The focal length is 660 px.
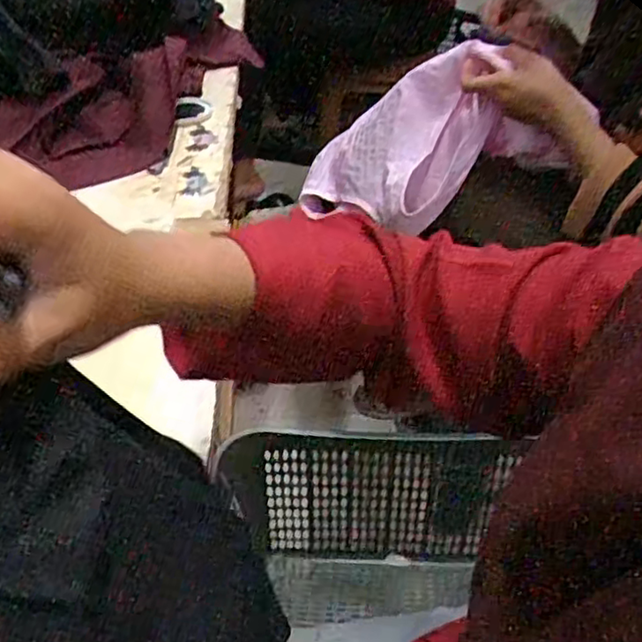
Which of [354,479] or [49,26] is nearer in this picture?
[49,26]

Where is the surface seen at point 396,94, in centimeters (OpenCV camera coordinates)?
(9.7, -29.2, 85.8)

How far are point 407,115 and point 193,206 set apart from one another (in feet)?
1.091

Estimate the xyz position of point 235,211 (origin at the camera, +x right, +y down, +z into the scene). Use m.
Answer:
(-0.228, -0.294, 1.776)

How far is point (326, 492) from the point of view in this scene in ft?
3.664

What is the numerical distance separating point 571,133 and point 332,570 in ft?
2.669

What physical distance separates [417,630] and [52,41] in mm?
773

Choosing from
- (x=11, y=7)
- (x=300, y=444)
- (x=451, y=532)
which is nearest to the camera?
(x=11, y=7)

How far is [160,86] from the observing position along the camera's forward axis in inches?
32.99

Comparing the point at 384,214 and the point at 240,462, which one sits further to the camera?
the point at 240,462

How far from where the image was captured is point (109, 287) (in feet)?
0.719

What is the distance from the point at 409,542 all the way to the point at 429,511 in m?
0.079

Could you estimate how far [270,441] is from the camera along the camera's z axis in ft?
3.433

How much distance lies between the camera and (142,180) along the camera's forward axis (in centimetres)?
73.7

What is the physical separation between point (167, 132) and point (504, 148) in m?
0.421

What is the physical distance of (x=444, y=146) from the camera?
0.869 m

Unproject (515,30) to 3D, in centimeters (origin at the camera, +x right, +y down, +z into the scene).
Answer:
(24.2, -36.2, 82.8)

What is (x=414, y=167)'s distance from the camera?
2.873ft

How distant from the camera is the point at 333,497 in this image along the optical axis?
3.681 feet

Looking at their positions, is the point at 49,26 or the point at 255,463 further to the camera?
the point at 255,463

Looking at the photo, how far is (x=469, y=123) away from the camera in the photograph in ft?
2.751

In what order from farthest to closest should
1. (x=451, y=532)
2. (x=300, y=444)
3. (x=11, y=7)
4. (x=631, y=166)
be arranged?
(x=451, y=532), (x=300, y=444), (x=11, y=7), (x=631, y=166)

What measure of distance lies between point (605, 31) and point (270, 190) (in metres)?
1.140
